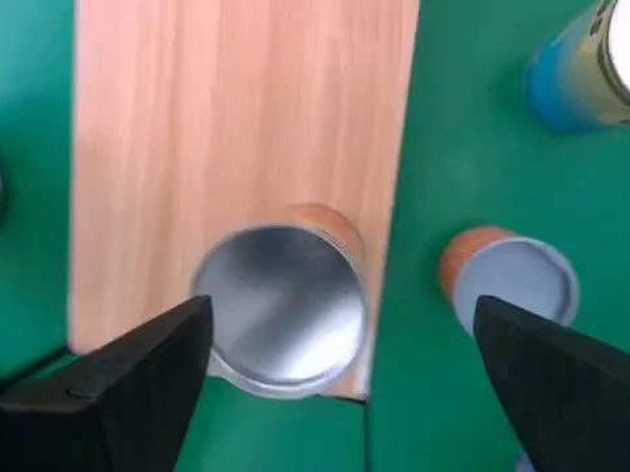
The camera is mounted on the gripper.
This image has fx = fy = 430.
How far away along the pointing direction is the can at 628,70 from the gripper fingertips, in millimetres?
87 mm.
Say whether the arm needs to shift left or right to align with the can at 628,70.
Right.
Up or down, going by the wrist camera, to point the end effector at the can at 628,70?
Up.
